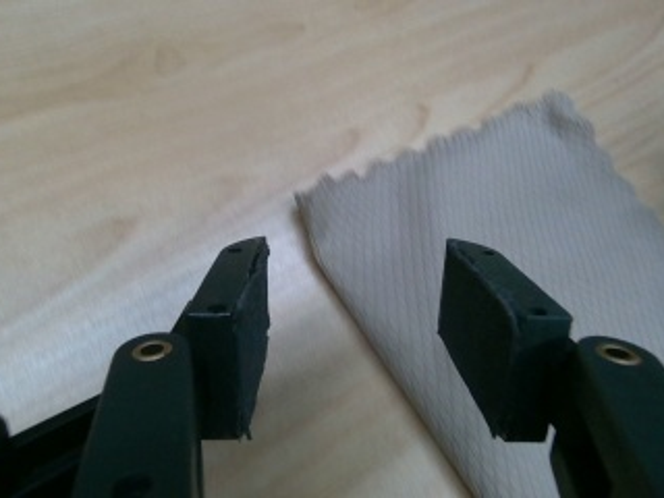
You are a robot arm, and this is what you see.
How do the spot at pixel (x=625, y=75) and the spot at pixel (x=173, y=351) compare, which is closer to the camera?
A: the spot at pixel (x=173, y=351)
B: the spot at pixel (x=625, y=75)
A
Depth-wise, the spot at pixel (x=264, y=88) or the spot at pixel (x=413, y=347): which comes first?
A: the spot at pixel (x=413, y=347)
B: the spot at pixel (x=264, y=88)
A
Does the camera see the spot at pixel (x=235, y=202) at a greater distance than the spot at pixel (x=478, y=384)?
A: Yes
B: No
A
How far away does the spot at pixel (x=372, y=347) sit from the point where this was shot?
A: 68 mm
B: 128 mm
B
